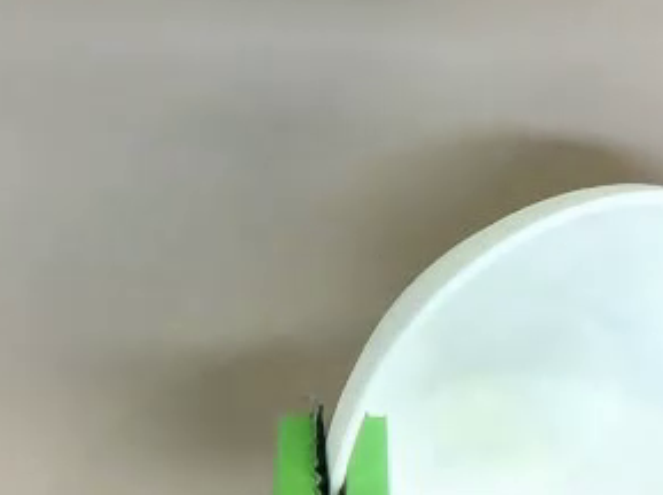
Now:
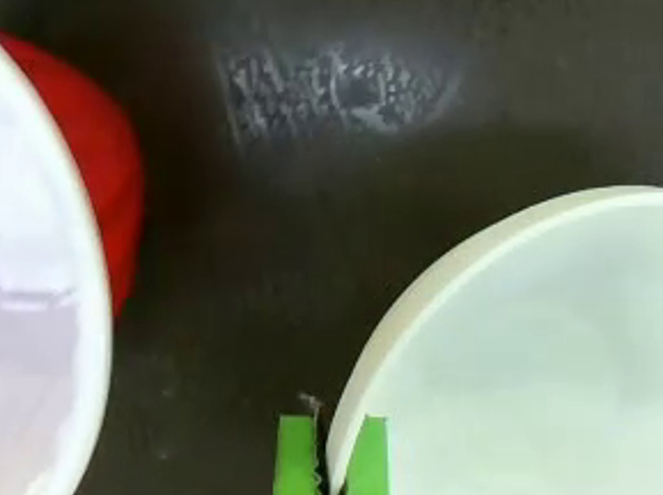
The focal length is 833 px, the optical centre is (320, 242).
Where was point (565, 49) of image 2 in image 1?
out of view
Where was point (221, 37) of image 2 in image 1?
out of view
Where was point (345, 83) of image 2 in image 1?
out of view
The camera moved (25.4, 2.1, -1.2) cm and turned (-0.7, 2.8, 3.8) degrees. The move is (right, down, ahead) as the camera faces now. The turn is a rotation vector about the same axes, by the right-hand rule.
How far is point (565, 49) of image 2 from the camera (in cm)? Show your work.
Match in image 1: out of view, so can't triangulate
Depth by eye ≈ 20.3 cm
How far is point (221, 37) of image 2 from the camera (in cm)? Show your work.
Match in image 1: out of view, so can't triangulate
Depth by eye ≈ 19.9 cm
